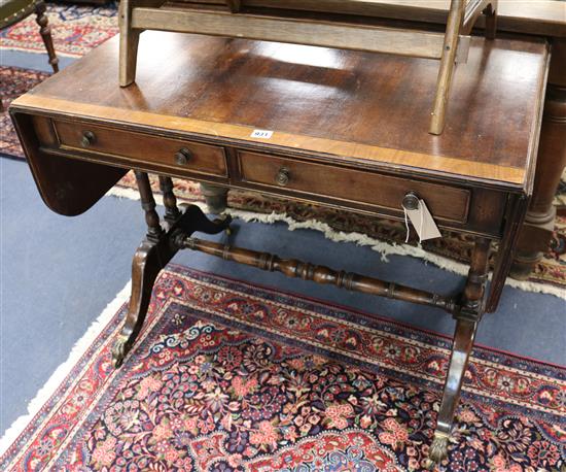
the paper price tag at pixel (423, 223)_width: 0.1 feet
the paper price tag at pixel (423, 223) to the mahogany sofa table at pixel (298, 156) straight line: 0.7 feet
range to the paper price tag at pixel (423, 223): 4.6 feet
width (the mahogany sofa table): 2.9 feet
the drawer at pixel (351, 186) observed depth: 4.7 feet
longest side of the drawer at pixel (351, 186): 1.2 feet
